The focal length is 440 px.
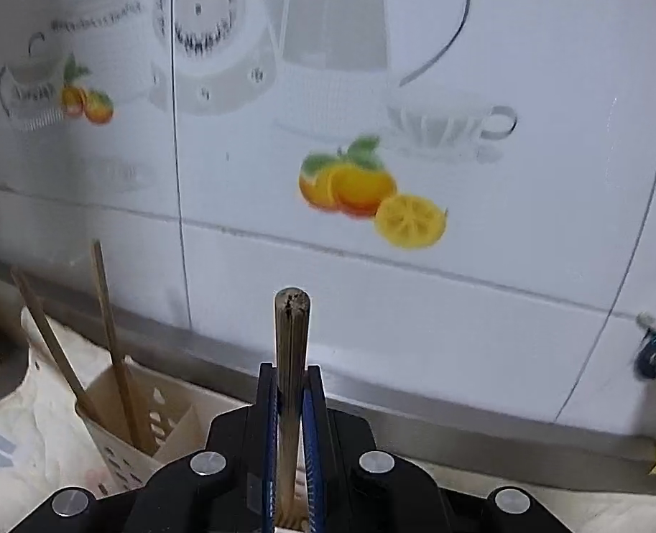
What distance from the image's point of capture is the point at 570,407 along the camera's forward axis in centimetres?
30.3

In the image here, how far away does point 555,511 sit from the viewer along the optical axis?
0.30 metres

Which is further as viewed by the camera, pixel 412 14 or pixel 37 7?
pixel 37 7

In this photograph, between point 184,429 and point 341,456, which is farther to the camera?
point 184,429

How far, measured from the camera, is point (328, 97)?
0.26 m

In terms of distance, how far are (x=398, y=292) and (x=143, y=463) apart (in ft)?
0.67

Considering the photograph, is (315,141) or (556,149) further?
(315,141)

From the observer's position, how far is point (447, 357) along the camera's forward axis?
12.52 inches

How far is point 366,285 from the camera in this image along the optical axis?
311 millimetres

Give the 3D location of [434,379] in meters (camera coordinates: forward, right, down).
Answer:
(0.330, 0.084, 0.087)

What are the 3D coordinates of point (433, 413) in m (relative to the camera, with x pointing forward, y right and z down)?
(0.324, 0.083, 0.113)

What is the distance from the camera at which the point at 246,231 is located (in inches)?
12.64

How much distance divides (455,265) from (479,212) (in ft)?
0.13

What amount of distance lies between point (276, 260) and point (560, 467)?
0.29 m

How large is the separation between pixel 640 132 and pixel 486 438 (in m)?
0.24

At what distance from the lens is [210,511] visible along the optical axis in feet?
0.21

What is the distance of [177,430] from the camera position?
28.6cm
